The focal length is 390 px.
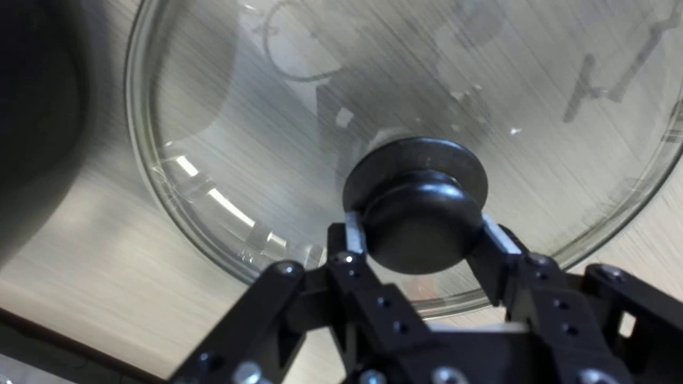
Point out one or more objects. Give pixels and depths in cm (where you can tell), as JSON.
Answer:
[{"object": "knob", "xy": [427, 222], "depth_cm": 14.6}, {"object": "glass lid", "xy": [399, 103]}, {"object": "black pot", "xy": [40, 117]}]

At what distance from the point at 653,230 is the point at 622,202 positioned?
0.03 metres

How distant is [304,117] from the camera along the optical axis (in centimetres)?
17.9

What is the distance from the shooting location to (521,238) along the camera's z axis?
0.714 feet

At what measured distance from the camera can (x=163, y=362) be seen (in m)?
0.31

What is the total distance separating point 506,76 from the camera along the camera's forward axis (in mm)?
163

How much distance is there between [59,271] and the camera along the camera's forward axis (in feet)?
0.84

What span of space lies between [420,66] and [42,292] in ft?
0.94

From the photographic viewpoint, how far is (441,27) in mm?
153

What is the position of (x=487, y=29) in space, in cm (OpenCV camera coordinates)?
(5.6, -6.4, 15.2)

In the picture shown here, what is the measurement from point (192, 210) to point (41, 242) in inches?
4.19

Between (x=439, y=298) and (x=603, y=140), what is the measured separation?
0.13 metres

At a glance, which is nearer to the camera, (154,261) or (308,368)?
(154,261)

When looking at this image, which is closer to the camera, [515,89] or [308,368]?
[515,89]

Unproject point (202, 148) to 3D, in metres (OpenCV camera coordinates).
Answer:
(-0.069, -0.022, 0.192)

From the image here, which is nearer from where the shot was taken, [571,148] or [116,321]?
[571,148]

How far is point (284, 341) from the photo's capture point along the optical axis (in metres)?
0.11

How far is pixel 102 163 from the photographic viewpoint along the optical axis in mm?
202
